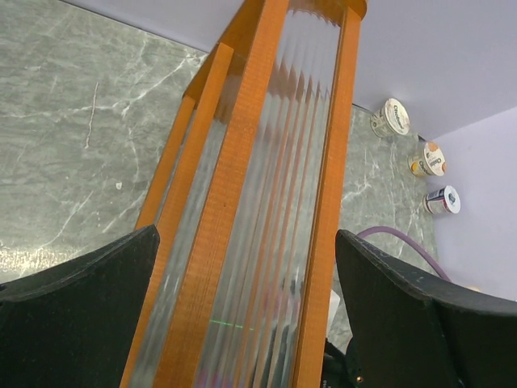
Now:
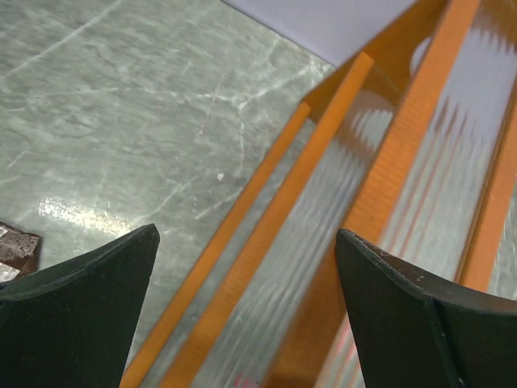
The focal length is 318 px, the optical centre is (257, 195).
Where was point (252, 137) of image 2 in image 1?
[143, 139]
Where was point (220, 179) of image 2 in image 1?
[119, 188]
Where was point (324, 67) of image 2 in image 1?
[201, 57]
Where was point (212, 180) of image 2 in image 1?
[111, 191]
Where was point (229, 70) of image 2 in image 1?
[103, 78]
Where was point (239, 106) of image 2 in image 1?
[122, 112]
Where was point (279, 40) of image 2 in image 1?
[148, 39]
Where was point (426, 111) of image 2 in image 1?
[255, 97]
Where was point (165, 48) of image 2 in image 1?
[23, 67]
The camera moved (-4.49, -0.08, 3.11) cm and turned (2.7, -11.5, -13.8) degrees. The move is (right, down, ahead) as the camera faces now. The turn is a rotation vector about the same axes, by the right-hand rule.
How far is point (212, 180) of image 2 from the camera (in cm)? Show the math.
Same point in image 1: (111, 191)
Lens distortion: small
Corrected for the turn = (111, 191) rotated by (-2.7, 11.5, 13.8) degrees = (185, 181)
Disparity in x = 185 - 212 = -27 px
Pixels from centre = 185 - 257 = -72 px
Depth = (focal length * move right - pixels from centre * move ahead) / disparity = (318 * (-4.49) - (-72) * 3.11) / (-27) = (-1427.82 - (-223.92)) / (-27) = -1203.9 / (-27) = 44.6 cm
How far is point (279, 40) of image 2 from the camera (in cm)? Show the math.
Same point in image 1: (148, 39)
Lens distortion: small
Corrected for the turn = (148, 39) rotated by (-2.7, 11.5, 13.8) degrees = (252, 49)
Disparity in x = 252 - 279 = -27 px
Pixels from centre = 252 - 257 = -5 px
Depth = (focal length * move right - pixels from centre * move ahead) / disparity = (318 * (-4.49) - (-5) * 3.11) / (-27) = (-1427.82 - (-15.55)) / (-27) = -1412.27 / (-27) = 52.3 cm
